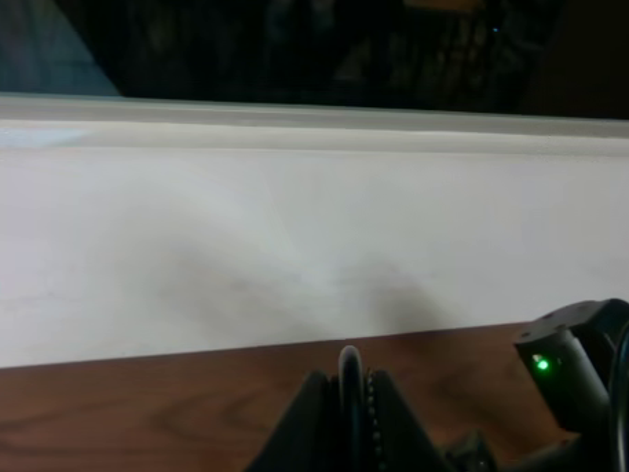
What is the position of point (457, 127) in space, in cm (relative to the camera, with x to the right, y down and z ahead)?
(16.7, -12.7, 51.0)

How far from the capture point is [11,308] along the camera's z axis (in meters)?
0.569

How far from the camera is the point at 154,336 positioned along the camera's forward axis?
64.8 centimetres

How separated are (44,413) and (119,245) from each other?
0.866ft

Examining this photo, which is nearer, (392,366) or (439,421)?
(439,421)

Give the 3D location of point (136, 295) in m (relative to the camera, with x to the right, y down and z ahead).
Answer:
(-0.224, 0.075, 0.586)

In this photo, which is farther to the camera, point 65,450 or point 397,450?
point 65,450

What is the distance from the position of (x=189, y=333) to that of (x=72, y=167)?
0.295 metres

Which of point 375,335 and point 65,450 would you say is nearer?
point 65,450

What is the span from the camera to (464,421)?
0.640m

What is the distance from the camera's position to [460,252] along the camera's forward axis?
62.6 centimetres

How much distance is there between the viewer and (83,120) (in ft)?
1.449

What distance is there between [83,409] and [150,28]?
1.589 feet

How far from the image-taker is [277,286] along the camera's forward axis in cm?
61.5

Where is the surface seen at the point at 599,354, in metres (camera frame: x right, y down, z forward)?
(0.153, 0.064, 0.228)

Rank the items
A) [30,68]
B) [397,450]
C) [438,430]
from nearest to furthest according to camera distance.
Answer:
[397,450] → [30,68] → [438,430]

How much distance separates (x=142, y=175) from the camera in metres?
0.469

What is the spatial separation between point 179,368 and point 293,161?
14.57 inches

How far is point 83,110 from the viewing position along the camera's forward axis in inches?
17.61

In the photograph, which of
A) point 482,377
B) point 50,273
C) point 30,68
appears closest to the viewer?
point 30,68

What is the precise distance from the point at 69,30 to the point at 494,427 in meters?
0.711

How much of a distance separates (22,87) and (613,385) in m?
0.531

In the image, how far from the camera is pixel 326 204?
531 millimetres
